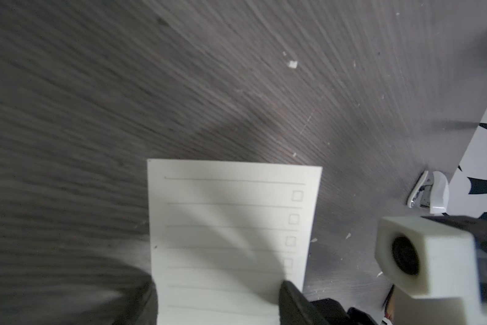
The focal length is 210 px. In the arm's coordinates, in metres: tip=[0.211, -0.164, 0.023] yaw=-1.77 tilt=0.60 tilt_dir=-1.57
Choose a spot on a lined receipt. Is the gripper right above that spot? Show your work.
Lined receipt: pixel (229, 229)
Where the gripper would land: (214, 293)
Offset right in the picture ≈ 0.009 m
Offset up in the picture ≈ 0.028 m
Picture right, in the arm's axes = (cos(yaw), sin(yaw)) = (cos(-1.77), sin(-1.77)) = (-0.198, -0.980)
Picture up, in the arm's axes = (-sin(yaw), cos(yaw)) = (0.980, -0.198)
Move = offset right · picture right + offset up · picture up = 0.009 · (-0.198, -0.980) + 0.028 · (0.980, -0.198) = (0.026, -0.014) m
New position = tip + move = (0.211, -0.164) + (0.026, -0.014) = (0.237, -0.178) m
Distance to move = √(0.026² + (-0.014)²) = 0.030 m
Lined up (within 0.02 m)? 0.030 ≥ 0.02, so no
